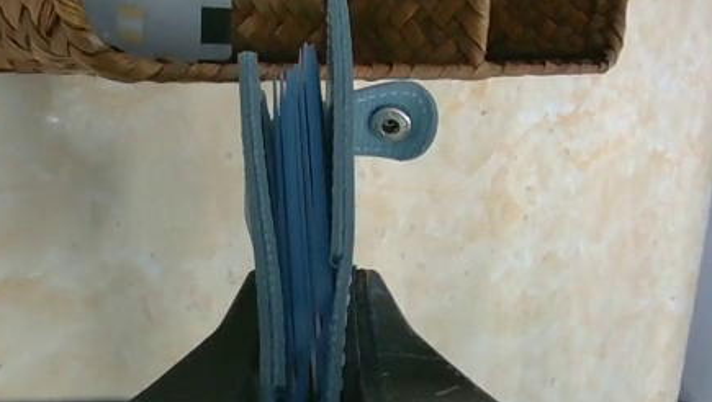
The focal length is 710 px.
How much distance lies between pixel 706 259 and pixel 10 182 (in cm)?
70.4

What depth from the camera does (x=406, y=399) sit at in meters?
0.08

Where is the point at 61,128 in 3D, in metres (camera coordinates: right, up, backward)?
(-0.095, 0.023, -0.222)

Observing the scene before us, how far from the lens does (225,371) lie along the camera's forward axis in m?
0.09

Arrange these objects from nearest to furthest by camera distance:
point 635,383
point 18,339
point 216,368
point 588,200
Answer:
point 216,368, point 18,339, point 588,200, point 635,383

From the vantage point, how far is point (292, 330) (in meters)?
0.10

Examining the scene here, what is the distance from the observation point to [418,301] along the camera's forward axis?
378mm

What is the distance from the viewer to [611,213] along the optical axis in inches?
21.41

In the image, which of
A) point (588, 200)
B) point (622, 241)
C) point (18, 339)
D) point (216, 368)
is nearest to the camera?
point (216, 368)

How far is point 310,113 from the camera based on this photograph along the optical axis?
114mm

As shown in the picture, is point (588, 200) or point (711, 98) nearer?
point (588, 200)

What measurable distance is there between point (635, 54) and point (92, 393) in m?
0.45

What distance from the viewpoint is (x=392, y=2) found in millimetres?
272

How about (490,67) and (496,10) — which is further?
(496,10)

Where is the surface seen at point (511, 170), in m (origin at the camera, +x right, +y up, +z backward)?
(0.092, 0.018, -0.428)

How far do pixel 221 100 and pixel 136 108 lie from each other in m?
0.04

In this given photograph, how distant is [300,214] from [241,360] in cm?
2.3

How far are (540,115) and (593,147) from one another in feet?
0.26

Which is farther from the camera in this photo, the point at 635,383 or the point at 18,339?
the point at 635,383

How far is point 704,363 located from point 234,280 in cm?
65.6

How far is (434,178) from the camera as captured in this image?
1.223ft

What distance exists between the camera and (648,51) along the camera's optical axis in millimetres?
550

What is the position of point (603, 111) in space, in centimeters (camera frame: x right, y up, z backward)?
(17.3, 6.3, -50.5)
